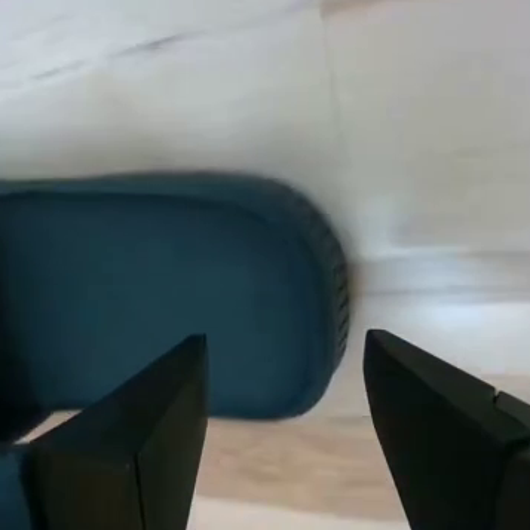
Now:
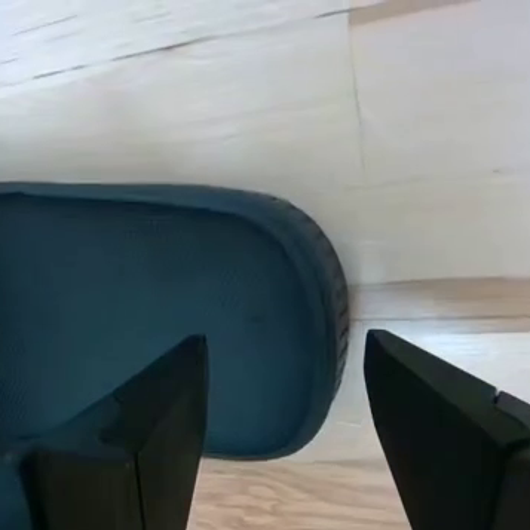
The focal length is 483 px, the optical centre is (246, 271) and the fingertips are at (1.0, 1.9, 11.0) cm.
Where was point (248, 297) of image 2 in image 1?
[249, 276]
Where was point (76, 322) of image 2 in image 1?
[95, 304]
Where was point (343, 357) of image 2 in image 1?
[343, 328]
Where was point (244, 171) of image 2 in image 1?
[240, 153]
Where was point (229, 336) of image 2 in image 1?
[233, 313]
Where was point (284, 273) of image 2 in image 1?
[281, 253]
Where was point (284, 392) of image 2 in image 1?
[285, 363]
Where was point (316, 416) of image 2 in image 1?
[319, 385]
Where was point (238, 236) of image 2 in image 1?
[236, 220]
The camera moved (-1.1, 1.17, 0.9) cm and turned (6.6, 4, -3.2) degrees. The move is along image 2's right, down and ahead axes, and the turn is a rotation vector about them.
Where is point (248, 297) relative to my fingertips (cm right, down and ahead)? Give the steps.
Same point in image 1: (249, 276)
Lens distortion: small
Without the rotation = (249, 276) rotated by (-6.6, -4, 3.2) degrees = (213, 331)
Parallax in x = 213 - 248 = -35 px
Pixels from centre = 213 - 246 = -33 px
Depth = (focal length * move right - pixels from centre * move ahead) / parallax = (483 * (-1.1) - (-33) * 0.9) / (-35) = (-531.3 - (-29.7)) / (-35) = -501.6 / (-35) = 14.3 cm
Right of the camera = (x - centre x) * depth / focal length = (248 - 246) * 14.3 / 483 = 0.1 cm
Down from the camera = (y - centre y) * depth / focal length = (297 - 271) * 14.3 / 483 = 0.8 cm
From the fingertips = (right, down, depth) - fingertips = (0.1, 0.8, 14.3) - (1.0, 1.9, 11.0) = (-0.9, -1.1, 3.3) cm
Would the fingertips close on that exact spot? no
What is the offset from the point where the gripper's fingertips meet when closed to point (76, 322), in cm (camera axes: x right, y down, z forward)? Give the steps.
Same point in image 1: (95, 304)
Lens distortion: small
Without the rotation = (95, 304) rotated by (-6.6, -4, 3.2) degrees = (51, 352)
Parallax in y = 352 - 322 = 30 px
Pixels from centre = 352 - 271 = 81 px
Depth = (focal length * move down - pixels from centre * move ahead) / parallax = (483 * 1.17 - 81 * 0.9) / 30 = (565.11 - 72.9) / 30 = 492.21 / 30 = 16.4 cm
Right of the camera = (x - centre x) * depth / focal length = (76 - 246) * 16.4 / 483 = -5.8 cm
Down from the camera = (y - centre y) * depth / focal length = (322 - 271) * 16.4 / 483 = 1.7 cm
From the fingertips = (right, down, depth) - fingertips = (-5.8, 1.7, 16.4) - (1.0, 1.9, 11.0) = (-6.8, -0.2, 5.4) cm
Would the fingertips close on that exact spot? no
